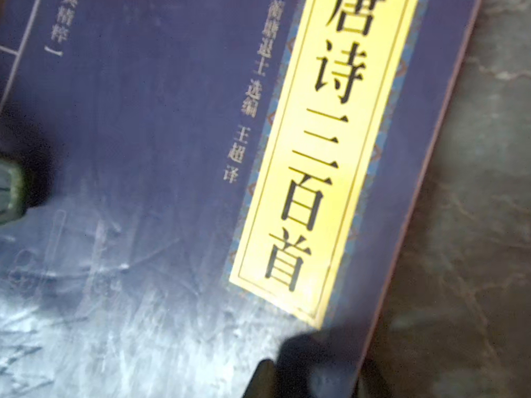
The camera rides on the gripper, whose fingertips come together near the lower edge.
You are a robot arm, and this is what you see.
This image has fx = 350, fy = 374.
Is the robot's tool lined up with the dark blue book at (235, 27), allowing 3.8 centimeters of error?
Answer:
nope
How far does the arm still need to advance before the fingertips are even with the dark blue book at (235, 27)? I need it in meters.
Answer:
0.051
